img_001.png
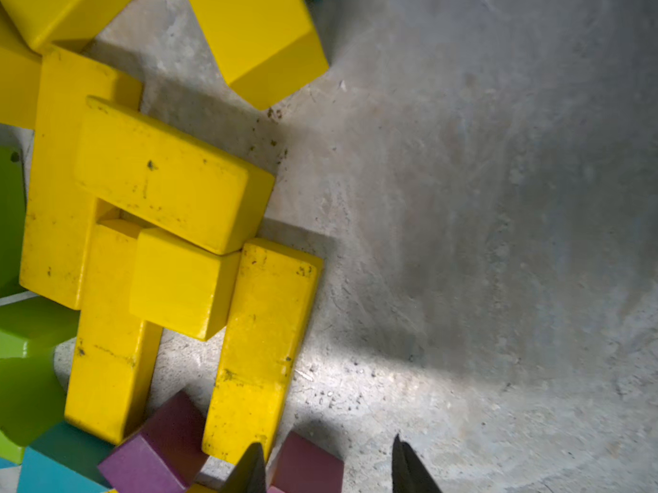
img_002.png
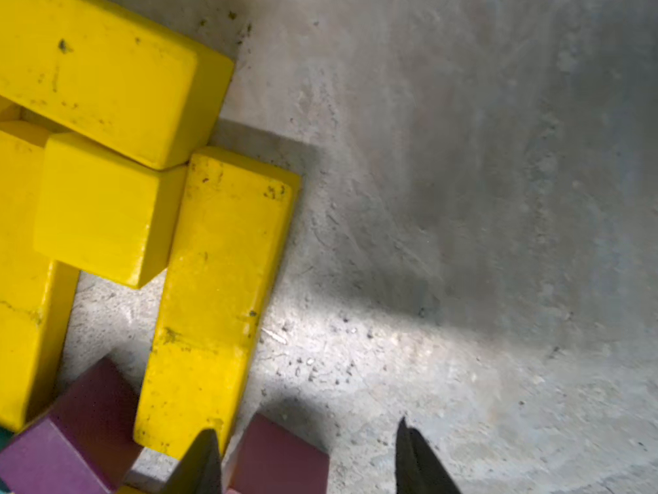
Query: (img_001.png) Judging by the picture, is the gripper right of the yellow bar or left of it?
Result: Right.
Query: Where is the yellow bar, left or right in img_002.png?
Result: Left.
